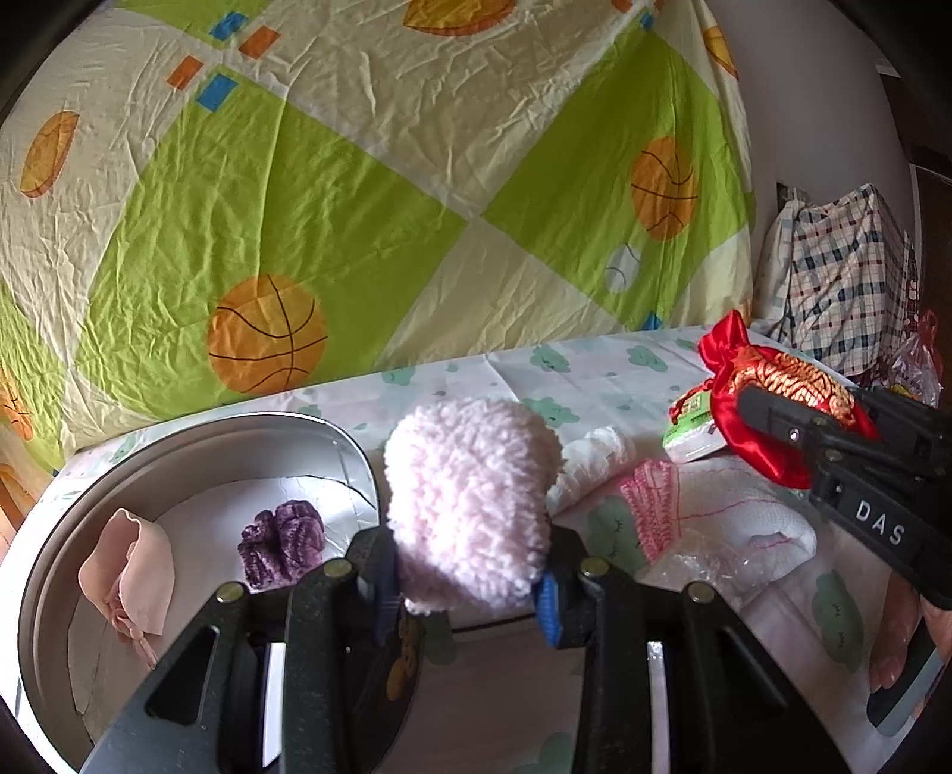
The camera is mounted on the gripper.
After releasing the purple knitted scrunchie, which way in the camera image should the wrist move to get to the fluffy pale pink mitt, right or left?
right
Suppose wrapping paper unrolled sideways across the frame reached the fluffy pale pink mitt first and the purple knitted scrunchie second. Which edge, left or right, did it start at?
right
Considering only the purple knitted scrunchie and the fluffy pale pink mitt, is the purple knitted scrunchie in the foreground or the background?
the background
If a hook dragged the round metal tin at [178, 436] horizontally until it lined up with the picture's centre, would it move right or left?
right
